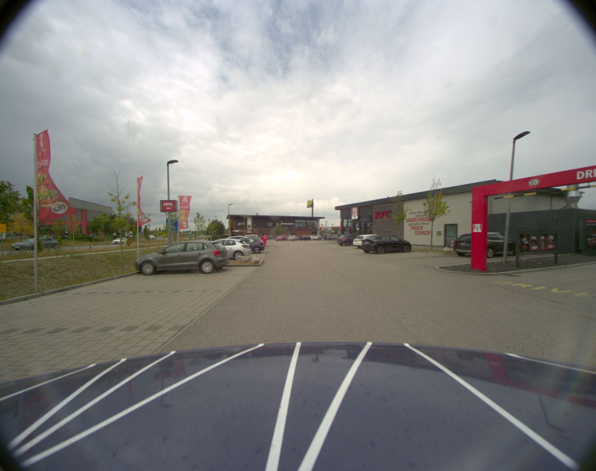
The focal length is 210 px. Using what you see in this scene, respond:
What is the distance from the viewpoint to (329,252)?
18.9 m

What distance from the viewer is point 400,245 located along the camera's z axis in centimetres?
1688

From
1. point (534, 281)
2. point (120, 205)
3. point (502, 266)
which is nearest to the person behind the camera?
point (534, 281)

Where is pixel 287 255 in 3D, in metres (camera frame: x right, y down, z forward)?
(-0.91, 1.45, 17.08)

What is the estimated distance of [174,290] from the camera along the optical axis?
22.4 feet

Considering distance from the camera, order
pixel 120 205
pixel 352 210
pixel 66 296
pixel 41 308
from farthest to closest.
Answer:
1. pixel 352 210
2. pixel 120 205
3. pixel 66 296
4. pixel 41 308

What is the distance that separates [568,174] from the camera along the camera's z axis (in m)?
5.92

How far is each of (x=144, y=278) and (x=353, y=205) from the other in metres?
31.1

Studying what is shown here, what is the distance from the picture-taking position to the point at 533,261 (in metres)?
10.7

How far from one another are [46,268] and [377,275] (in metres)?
18.5

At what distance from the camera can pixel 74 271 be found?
13.4 m

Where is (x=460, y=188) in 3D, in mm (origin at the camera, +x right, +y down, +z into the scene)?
(14863, -4535, 19319)

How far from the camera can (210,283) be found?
25.4ft

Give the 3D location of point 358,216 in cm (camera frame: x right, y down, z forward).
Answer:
(953, -345, 3386)

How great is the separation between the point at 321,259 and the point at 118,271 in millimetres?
15616

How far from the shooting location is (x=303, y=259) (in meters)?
14.2

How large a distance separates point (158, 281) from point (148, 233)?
8235cm

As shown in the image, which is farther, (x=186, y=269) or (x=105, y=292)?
(x=186, y=269)

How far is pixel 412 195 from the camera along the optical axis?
945 inches

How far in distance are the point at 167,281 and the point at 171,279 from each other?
33cm

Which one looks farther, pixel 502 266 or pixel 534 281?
pixel 502 266

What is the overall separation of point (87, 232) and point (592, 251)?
317ft

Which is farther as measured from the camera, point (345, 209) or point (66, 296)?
point (345, 209)
